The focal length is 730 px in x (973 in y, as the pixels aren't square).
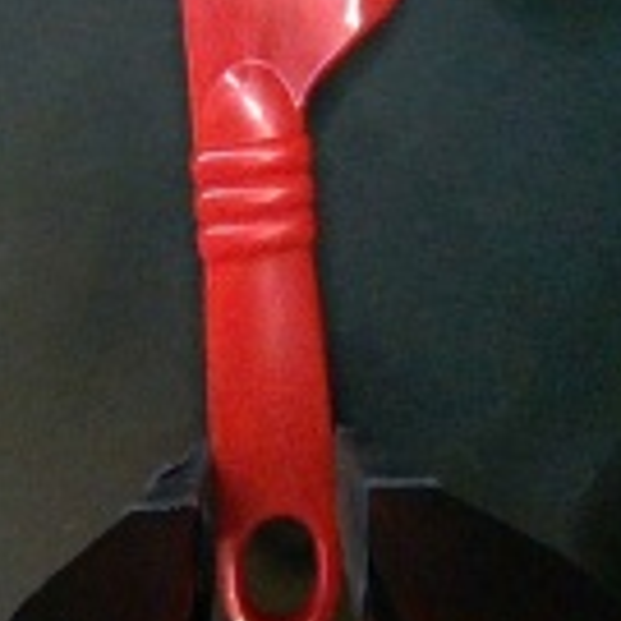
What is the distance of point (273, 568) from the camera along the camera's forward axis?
13.3cm

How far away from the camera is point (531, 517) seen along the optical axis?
13.6cm

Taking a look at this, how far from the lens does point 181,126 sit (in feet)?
0.403

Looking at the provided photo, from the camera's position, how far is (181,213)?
125 mm

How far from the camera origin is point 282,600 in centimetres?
13.3

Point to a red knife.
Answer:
(259, 80)
